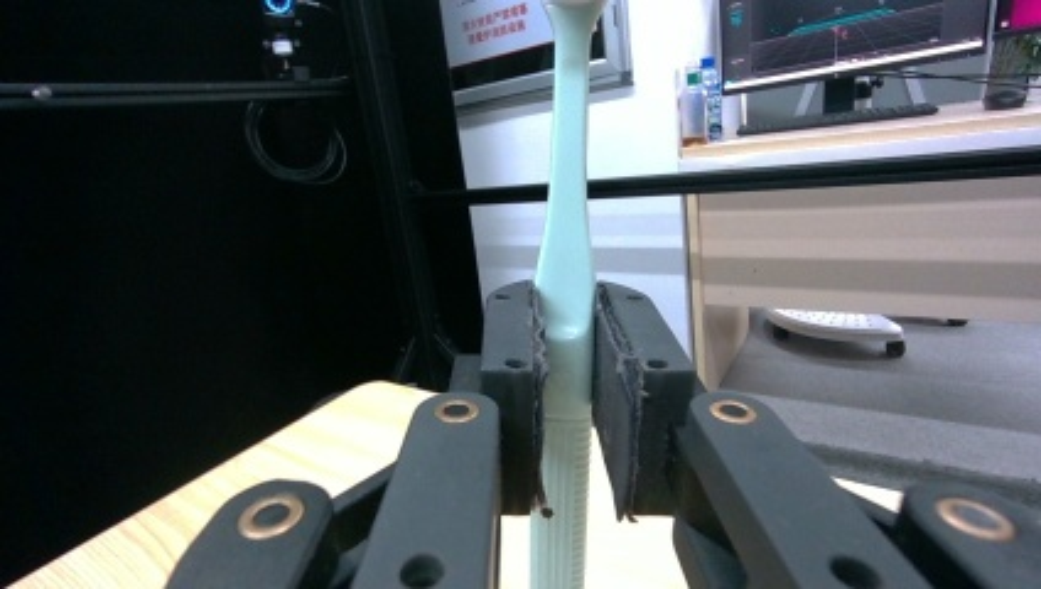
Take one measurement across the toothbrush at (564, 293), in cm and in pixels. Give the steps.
True size ≈ 1.0 cm
Endpoints: (538, 293), (592, 295)
Size in the image = sqrt((592 - 538)^2 + (295 - 293)^2) = 54 px
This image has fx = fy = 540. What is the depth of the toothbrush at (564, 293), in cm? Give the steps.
Distance = focal length * true size / size in the image = 540 * 1.0 / 54 = 10.0 cm
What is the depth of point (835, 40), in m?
1.370
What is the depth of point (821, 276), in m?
1.235
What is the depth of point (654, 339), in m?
0.085
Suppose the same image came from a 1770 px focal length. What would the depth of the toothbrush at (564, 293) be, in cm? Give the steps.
Distance = focal length * true size / size in the image = 1770 * 1.0 / 54 = 32.8 cm
